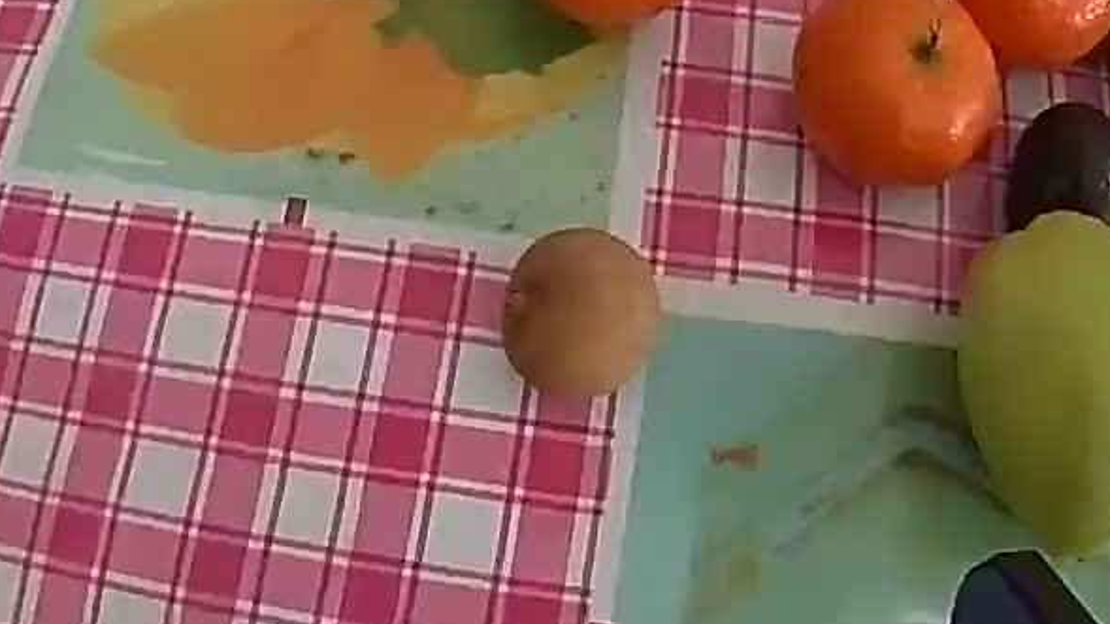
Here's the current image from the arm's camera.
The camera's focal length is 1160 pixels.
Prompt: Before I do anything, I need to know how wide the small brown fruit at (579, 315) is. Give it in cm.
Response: Best guess: 2.4 cm.

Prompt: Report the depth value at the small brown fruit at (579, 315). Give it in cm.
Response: Looks like 17.6 cm.

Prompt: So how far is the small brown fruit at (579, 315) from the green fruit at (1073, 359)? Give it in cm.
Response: Approximately 7.7 cm.

